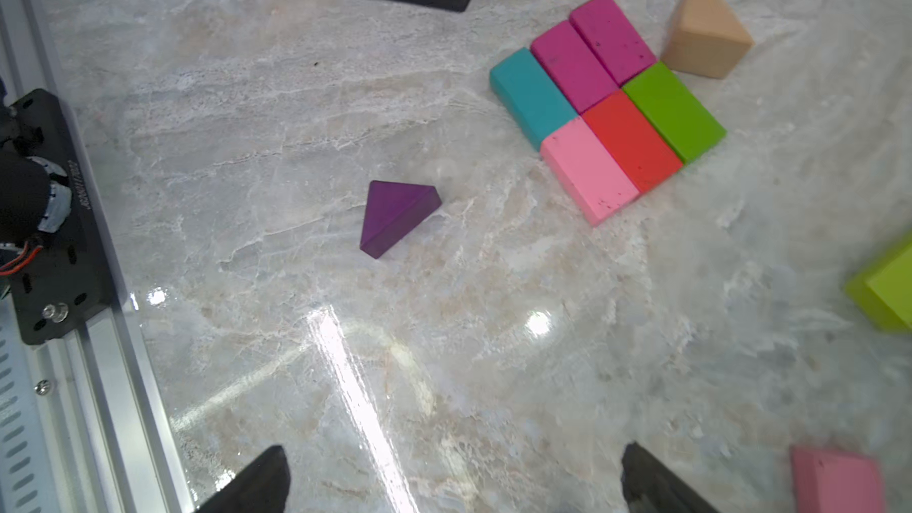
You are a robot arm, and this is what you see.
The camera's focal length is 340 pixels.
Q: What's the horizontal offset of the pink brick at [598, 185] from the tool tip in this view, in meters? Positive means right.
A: 0.082
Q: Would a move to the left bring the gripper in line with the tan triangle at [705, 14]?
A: nope
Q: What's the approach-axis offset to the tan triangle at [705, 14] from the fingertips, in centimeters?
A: 18.1
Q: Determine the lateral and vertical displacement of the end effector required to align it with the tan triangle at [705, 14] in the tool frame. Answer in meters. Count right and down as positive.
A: (0.144, -0.124)
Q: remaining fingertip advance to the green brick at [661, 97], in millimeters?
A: 172
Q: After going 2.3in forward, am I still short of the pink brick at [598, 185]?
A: yep
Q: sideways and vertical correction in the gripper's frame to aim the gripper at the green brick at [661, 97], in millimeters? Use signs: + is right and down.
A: (123, -83)
